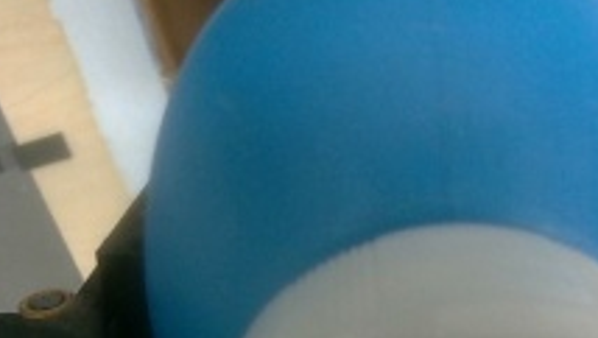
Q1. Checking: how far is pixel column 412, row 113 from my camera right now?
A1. 76 millimeters

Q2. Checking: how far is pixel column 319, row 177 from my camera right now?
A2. 76 millimeters

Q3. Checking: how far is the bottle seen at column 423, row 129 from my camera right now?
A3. 75 millimeters

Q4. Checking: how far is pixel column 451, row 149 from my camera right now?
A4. 74 millimeters

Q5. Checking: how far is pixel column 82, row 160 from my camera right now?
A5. 478 millimeters

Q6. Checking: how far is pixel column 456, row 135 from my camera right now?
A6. 75 millimeters

